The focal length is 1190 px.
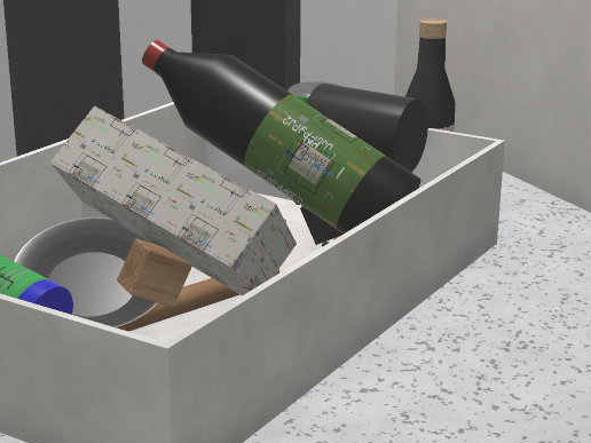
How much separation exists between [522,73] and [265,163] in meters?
0.49

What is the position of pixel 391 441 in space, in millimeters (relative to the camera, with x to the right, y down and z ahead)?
(75, 173, 929)

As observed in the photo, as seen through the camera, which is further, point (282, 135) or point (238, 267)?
point (282, 135)

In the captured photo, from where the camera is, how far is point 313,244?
1.32m

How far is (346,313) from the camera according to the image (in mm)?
1039

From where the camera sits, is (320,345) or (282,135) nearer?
(320,345)

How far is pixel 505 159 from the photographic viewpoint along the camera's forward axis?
1.59 metres

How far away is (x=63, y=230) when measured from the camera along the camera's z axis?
1126 millimetres

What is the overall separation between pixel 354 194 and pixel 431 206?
0.08 meters

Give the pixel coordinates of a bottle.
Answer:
(280, 136)

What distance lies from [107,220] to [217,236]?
0.665ft

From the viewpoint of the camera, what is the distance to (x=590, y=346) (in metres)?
1.09

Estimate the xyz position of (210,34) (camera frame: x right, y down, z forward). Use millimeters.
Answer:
(-193, -423, 2710)

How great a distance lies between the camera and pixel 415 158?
127.9cm

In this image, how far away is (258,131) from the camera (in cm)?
117.2

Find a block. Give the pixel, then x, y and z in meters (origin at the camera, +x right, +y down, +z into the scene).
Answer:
(154, 273), at (-0.122, 0.044, 1.024)

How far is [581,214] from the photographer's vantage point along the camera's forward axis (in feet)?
4.67

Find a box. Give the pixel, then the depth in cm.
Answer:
[175,202], 99.4 cm

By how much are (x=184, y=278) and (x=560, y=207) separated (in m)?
0.59
